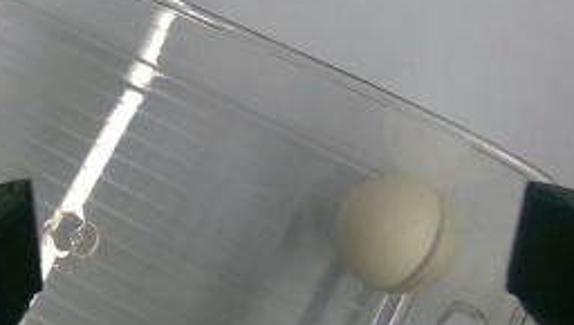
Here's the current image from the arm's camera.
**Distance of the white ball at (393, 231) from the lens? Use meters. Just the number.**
0.157

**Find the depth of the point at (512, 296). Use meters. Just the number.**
0.202

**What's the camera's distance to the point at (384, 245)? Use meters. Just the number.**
0.158

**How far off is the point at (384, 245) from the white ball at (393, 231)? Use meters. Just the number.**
0.005

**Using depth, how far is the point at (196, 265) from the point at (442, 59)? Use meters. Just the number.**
0.133

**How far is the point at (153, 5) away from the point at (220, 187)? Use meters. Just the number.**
0.085

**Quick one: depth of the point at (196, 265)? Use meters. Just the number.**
0.197

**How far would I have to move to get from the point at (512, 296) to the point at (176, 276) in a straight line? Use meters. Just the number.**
0.134

